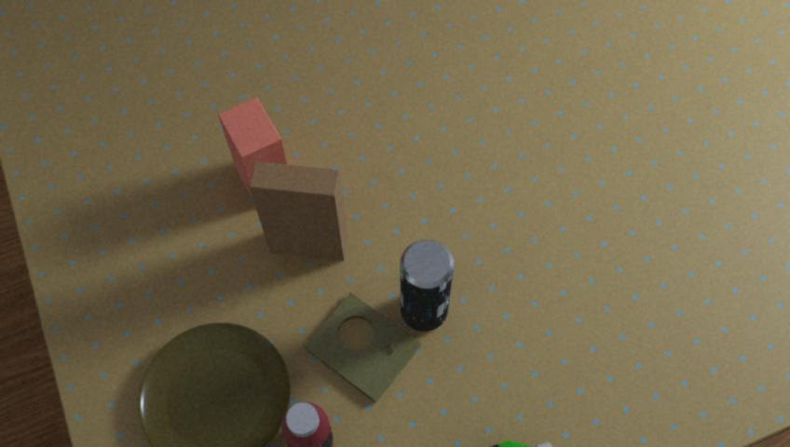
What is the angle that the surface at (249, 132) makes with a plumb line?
90°.
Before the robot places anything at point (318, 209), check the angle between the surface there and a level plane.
90°.
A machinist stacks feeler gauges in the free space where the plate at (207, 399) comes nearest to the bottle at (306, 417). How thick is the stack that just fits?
0.009 m.
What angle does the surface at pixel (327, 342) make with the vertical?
90°.
